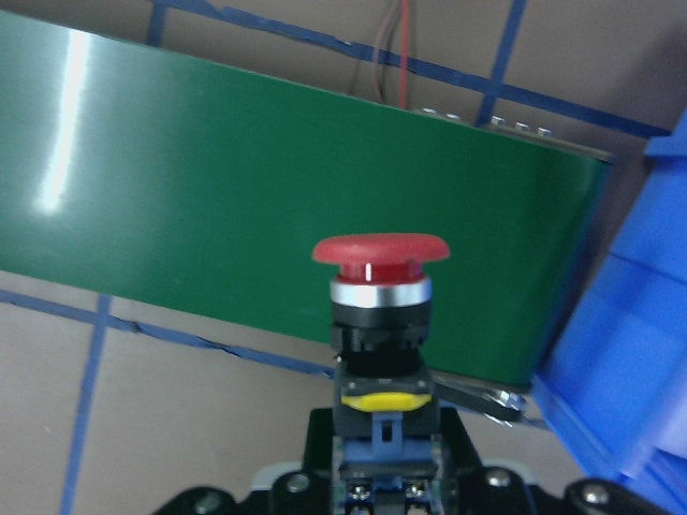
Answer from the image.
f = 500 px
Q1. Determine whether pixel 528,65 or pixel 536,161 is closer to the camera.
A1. pixel 536,161

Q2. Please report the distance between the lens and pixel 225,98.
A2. 10.8 inches

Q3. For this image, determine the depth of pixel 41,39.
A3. 10.7 inches

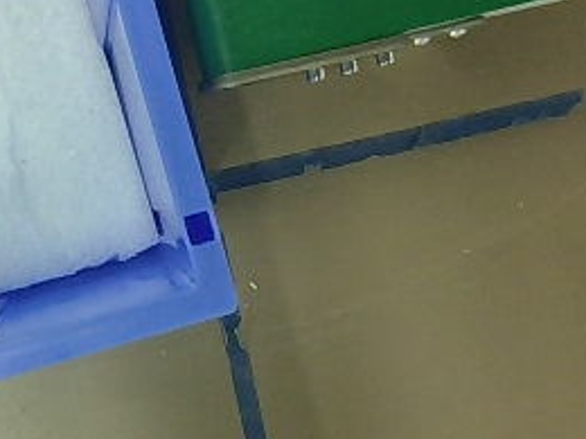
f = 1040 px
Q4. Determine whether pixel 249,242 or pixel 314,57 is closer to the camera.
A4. pixel 314,57

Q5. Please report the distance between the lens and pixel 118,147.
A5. 16.8 inches

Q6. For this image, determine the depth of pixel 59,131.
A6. 16.6 inches

